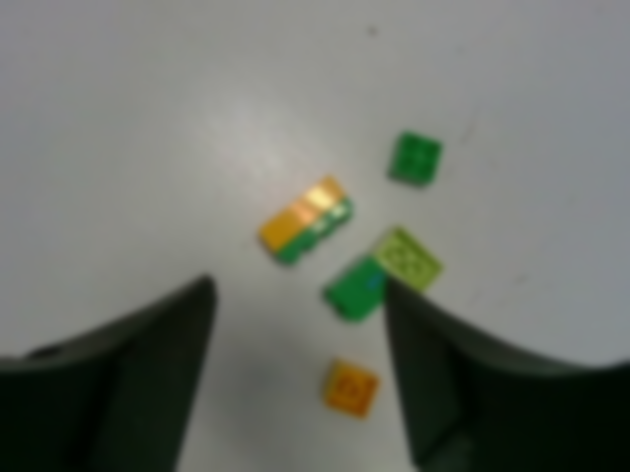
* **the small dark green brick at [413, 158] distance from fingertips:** 17.7 cm
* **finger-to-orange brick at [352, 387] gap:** 16.1 cm
